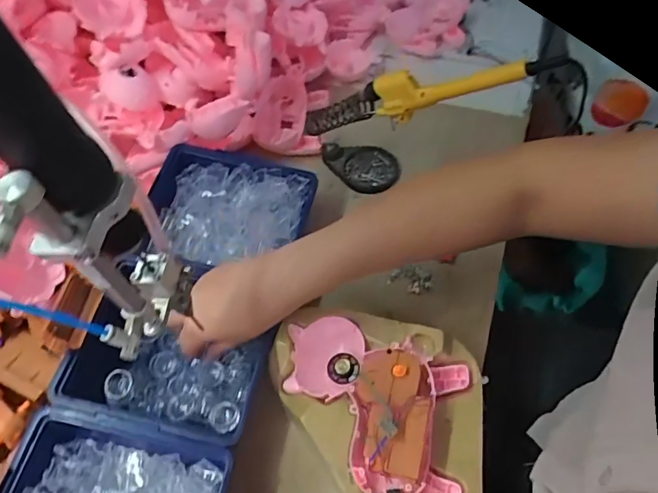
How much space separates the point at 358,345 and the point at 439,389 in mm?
82

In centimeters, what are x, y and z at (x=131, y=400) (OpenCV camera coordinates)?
(-18.3, 14.3, 46.1)

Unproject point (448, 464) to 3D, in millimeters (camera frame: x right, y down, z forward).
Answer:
(95, 172, 395)

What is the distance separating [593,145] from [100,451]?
1.553 feet

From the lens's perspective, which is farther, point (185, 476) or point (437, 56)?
point (437, 56)

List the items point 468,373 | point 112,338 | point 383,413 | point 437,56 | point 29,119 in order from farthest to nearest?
point 437,56, point 468,373, point 383,413, point 112,338, point 29,119

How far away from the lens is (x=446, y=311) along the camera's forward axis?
513 mm

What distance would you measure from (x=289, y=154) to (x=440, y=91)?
0.708 ft

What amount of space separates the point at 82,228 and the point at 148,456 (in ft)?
0.815

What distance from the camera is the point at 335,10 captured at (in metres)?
0.716

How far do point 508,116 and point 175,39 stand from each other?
0.436 metres

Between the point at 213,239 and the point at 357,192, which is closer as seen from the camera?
the point at 213,239

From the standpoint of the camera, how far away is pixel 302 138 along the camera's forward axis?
622 millimetres

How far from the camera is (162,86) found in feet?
1.984

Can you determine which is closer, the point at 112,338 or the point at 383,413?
the point at 112,338

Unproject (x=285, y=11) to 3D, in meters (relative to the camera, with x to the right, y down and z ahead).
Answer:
(-0.058, -0.310, 0.657)

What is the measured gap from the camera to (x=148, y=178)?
1.917 feet

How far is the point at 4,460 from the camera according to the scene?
0.431m

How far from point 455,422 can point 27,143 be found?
361 mm

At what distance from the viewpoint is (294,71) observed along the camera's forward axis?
68.6 centimetres

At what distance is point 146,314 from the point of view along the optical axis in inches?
11.67

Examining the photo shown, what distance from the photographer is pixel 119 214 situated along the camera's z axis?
245 millimetres

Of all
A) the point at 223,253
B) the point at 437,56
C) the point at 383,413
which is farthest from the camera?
the point at 437,56
